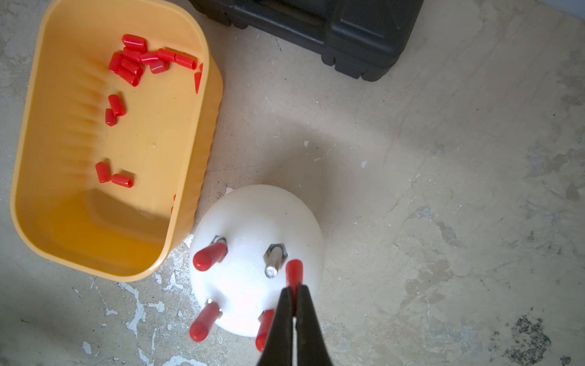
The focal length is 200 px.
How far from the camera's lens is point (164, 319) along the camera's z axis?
0.872 ft

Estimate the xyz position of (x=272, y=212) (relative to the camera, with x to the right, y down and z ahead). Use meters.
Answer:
(-0.014, 0.021, 0.151)

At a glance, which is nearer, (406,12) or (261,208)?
(261,208)

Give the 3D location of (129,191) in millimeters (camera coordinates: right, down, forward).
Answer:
(-203, 11, 256)

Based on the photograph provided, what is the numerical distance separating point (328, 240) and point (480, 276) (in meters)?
0.181

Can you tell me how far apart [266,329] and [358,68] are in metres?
0.227

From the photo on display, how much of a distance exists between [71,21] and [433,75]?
375 millimetres

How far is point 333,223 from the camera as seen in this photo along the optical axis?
0.812ft

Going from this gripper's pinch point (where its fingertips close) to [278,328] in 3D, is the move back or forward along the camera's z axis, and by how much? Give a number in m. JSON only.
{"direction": "back", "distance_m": 0.026}

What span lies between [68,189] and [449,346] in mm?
483

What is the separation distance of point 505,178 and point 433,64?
0.148 metres

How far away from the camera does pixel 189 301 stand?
263 millimetres

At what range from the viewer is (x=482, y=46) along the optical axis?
0.758ft

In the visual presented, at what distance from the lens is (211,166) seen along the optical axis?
0.828 ft

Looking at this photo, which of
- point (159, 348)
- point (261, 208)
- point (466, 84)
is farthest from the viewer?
point (159, 348)

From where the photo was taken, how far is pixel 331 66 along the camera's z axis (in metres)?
0.240

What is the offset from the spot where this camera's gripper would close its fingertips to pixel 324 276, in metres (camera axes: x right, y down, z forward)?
(0.041, 0.057, 0.156)

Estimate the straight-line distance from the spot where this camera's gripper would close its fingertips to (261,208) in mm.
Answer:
69

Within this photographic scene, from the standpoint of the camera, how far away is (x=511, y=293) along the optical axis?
0.240 meters

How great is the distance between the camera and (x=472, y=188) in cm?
23.7

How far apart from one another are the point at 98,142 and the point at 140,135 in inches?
2.08

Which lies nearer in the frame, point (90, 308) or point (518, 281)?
point (518, 281)

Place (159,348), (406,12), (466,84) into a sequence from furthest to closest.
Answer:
(159,348) → (466,84) → (406,12)

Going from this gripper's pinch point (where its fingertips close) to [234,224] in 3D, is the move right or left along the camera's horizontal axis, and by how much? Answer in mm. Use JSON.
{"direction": "left", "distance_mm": 41}

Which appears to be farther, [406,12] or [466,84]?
[466,84]

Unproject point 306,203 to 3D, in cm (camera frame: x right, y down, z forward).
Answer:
(1.9, 2.4, 24.9)

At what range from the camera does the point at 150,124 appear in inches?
9.87
